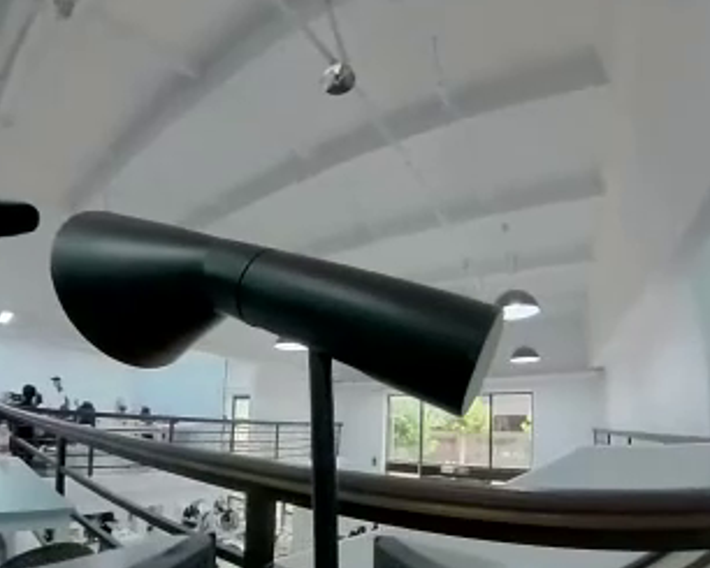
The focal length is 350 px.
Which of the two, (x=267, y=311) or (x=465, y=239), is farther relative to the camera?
(x=465, y=239)

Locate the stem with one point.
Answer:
(319, 481)

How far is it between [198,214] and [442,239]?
11.383 ft

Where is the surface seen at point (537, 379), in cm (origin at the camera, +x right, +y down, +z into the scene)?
(343.1, 161.7, 616.2)

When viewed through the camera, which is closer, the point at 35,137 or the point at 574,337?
the point at 35,137

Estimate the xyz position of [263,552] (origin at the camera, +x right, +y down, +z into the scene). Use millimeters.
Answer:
(-182, 572, 588)

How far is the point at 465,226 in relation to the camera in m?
4.847

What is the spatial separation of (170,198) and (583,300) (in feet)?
22.698

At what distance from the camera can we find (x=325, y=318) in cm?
16.0

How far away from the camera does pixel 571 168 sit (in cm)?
390.4

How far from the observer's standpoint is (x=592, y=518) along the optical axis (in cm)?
39.6

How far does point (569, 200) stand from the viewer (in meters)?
4.151

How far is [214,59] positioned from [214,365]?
14.193 ft

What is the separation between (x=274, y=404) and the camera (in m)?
5.211

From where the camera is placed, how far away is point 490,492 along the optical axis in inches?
19.36

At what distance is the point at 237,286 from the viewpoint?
17.8 cm

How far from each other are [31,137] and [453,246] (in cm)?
551.3
